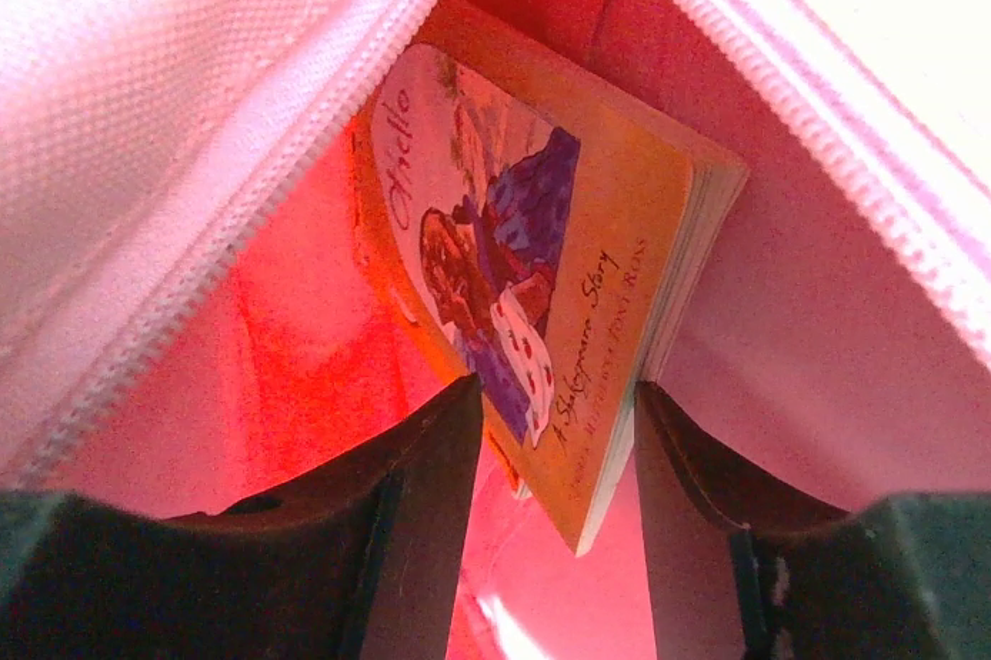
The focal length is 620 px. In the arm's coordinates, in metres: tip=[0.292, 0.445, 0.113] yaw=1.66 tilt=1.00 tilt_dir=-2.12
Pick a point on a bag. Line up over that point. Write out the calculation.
Bag: pixel (162, 75)
Where the gripper would land: (586, 381)
Error right in the picture ~ 0.023 m (as if seen from straight overhead; perspective puts the point's pixel left of the landing spot)
Error up in the picture ~ 0.070 m
Picture right, in the arm's axes = (cos(yaw), sin(yaw)) = (cos(1.66), sin(1.66)) = (-0.089, 0.996)
Picture up, in the arm's axes = (-sin(yaw), cos(yaw)) = (-0.996, -0.089)
Move = error right * picture right + error up * picture up = 0.023 * (-0.089, 0.996) + 0.070 * (-0.996, -0.089) = (-0.072, 0.017) m
Goal = tip + move = (0.292, 0.445) + (-0.072, 0.017) = (0.220, 0.462) m
Length of the move = sqrt((-0.072)**2 + 0.017**2) = 0.074 m
Lined up before moving (within 0.02 m)? 0.074 >= 0.02, so no
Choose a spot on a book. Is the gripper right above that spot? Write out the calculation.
Book: pixel (544, 199)
Where the gripper would land: (586, 381)
Error right in the picture ~ -0.015 m
Error up in the picture ~ 0.044 m
Picture right, in the arm's axes = (cos(yaw), sin(yaw)) = (cos(1.66), sin(1.66)) = (-0.089, 0.996)
Picture up, in the arm's axes = (-sin(yaw), cos(yaw)) = (-0.996, -0.089)
Move = error right * picture right + error up * picture up = -0.015 * (-0.089, 0.996) + 0.044 * (-0.996, -0.089) = (-0.042, -0.019) m
Goal = tip + move = (0.292, 0.445) + (-0.042, -0.019) = (0.250, 0.426) m
Length of the move = sqrt((-0.042)**2 + (-0.019)**2) = 0.046 m
Lined up (within 0.02 m)? 0.046 >= 0.02, so no
